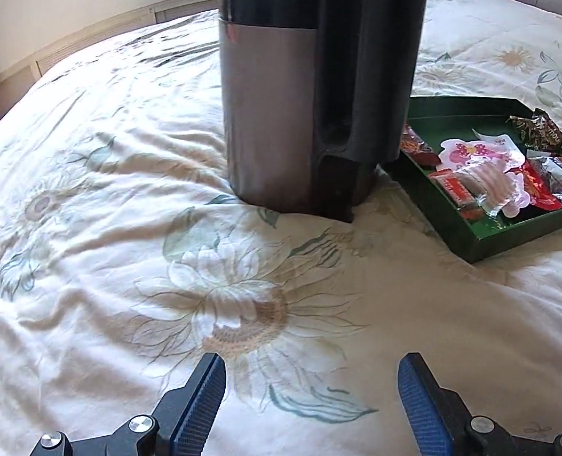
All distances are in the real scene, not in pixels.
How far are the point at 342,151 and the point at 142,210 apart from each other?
0.184 metres

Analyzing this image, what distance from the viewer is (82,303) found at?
7.96 inches

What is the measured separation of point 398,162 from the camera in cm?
28.8

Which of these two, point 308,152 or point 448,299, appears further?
point 308,152

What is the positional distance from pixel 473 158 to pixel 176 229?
0.308 m

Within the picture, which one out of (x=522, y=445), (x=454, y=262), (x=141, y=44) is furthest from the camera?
(x=141, y=44)

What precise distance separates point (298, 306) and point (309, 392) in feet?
0.189

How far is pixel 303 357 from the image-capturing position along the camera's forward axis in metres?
0.172

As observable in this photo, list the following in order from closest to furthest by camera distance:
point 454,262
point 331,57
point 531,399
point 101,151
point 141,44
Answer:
point 531,399 < point 331,57 < point 454,262 < point 101,151 < point 141,44

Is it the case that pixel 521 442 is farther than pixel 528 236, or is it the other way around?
pixel 528 236

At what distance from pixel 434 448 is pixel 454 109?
17.40 inches

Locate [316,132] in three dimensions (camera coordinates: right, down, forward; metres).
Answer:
(0.023, -0.067, 0.218)

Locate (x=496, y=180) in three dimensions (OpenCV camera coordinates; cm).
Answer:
(19.9, -5.2, 25.8)

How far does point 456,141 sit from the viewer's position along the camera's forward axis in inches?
12.99

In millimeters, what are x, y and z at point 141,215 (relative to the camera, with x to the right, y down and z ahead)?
(-122, -14, 270)

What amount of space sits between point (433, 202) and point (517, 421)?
0.180 m

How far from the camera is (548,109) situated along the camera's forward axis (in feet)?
1.269

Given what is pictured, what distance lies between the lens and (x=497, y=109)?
402 mm

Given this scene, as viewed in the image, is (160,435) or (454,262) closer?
(160,435)

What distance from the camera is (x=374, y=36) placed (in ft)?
0.422

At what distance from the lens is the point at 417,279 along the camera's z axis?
0.204m

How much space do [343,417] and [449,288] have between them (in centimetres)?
11.2

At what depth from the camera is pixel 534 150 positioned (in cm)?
31.9
